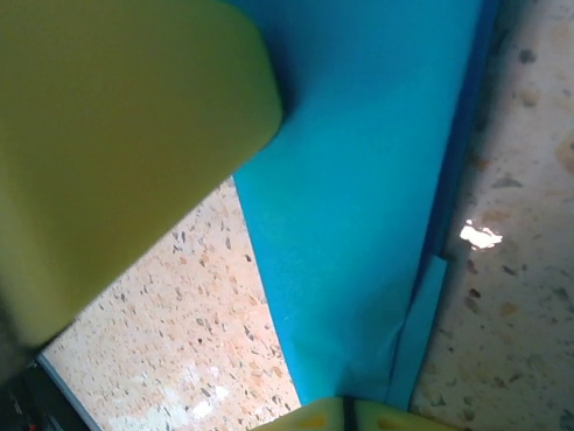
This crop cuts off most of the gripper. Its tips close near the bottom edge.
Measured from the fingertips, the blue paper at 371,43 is 2.8in away.
